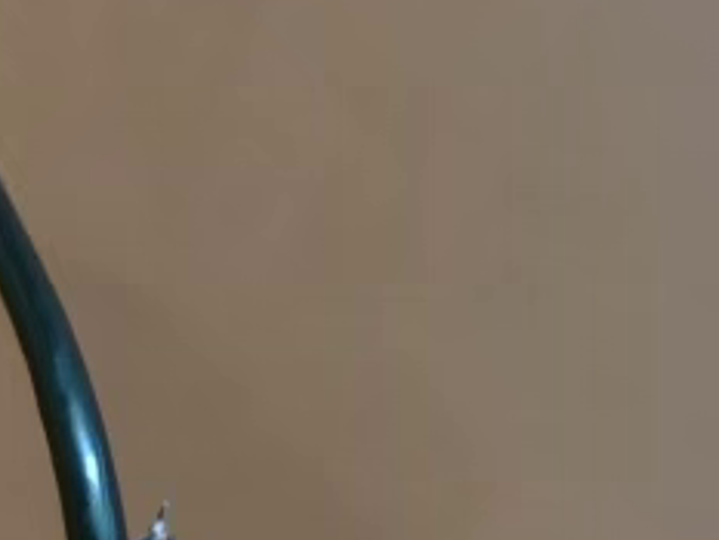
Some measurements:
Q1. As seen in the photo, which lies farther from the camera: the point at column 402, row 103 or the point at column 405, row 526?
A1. the point at column 405, row 526

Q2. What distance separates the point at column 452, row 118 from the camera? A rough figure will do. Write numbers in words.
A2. three hundred twenty-three millimetres

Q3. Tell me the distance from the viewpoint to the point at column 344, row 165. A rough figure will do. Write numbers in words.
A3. three hundred forty-one millimetres

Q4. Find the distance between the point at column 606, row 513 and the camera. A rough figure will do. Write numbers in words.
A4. three hundred fifty-seven millimetres

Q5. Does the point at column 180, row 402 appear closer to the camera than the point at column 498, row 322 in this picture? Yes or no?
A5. no

